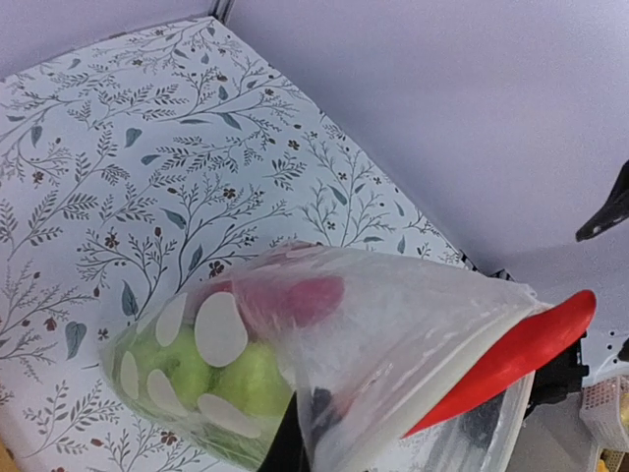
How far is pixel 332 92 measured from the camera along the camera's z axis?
1.767ft

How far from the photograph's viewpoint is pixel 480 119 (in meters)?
0.43

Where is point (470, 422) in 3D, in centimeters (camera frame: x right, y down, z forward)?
(21.0, 25.1, 36.0)

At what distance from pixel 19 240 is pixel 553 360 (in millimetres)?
578

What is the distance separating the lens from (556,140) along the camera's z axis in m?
0.38

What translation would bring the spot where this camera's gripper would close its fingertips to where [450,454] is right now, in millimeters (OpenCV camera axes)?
(171, 223, 232)

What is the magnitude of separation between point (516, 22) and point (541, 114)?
13.1 centimetres

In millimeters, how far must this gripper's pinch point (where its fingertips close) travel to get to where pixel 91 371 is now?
229

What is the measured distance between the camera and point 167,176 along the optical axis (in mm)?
333

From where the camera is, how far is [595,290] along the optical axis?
1.486ft

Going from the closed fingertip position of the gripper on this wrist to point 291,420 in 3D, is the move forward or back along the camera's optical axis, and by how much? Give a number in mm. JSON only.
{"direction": "back", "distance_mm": 20}

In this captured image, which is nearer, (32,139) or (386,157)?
(32,139)

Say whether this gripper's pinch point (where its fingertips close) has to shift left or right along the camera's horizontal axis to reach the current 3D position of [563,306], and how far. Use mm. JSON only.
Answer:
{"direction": "right", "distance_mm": 121}

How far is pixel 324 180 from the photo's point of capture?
435 millimetres

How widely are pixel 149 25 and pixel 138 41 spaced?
0.248 ft

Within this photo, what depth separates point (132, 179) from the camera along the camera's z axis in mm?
312

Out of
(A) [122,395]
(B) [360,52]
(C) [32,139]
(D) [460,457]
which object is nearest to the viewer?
(A) [122,395]

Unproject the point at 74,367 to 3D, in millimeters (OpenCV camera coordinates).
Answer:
(-195, 111, 213)

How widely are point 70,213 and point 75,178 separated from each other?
0.136 feet

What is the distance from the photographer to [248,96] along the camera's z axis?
445 mm

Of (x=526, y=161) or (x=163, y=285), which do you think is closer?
(x=163, y=285)

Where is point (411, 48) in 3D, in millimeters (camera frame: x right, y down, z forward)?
(145, -266, 424)

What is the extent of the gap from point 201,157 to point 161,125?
6.7 centimetres

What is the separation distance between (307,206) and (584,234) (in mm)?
325

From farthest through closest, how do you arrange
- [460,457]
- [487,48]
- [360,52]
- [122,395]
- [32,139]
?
[360,52] → [487,48] → [460,457] → [32,139] → [122,395]

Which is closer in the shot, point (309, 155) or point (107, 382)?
point (107, 382)

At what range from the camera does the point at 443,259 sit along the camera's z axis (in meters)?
0.47
